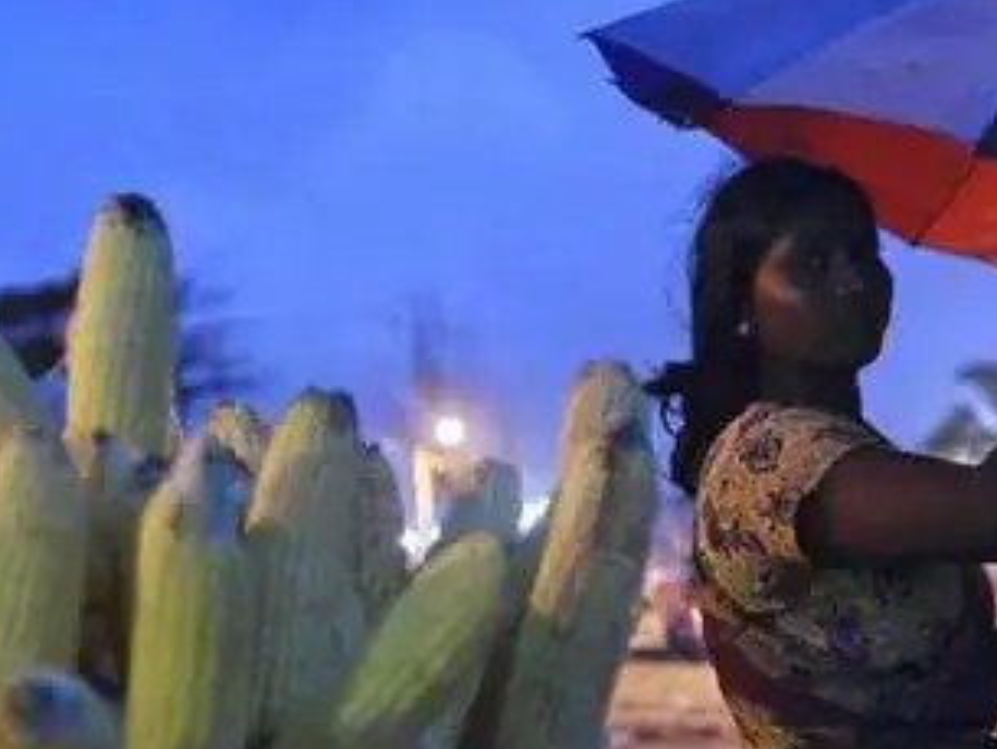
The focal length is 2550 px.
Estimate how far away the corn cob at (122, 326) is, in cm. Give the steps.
Endpoints: (133, 192), (127, 449)
Actual size ≈ 22.3 cm
Size in the image = √((133 − 127)² + (449 − 192)²) = 257 px
Depth = focal length × actual size / size in the image = 2550 × 22.3 / 257 = 221.3 cm
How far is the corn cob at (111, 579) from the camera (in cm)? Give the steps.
Endpoints: (102, 433), (117, 694)
Actual size ≈ 20.6 cm
Size in the image = √((117 − 102)² + (694 − 433)²) = 261 px
Depth = focal length × actual size / size in the image = 2550 × 20.6 / 261 = 201.3 cm
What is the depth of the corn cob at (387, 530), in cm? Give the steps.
Endpoints: (375, 441), (375, 619)
Actual size ≈ 15.9 cm
Size in the image = 619 − 441 = 178 px
Depth = focal length × actual size / size in the image = 2550 × 15.9 / 178 = 227.8 cm
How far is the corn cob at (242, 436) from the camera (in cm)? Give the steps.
Endpoints: (215, 404), (264, 456)
Actual size ≈ 6.9 cm
Size in the image = √((264 − 215)² + (456 − 404)²) = 71 px
Depth = focal length × actual size / size in the image = 2550 × 6.9 / 71 = 247.8 cm
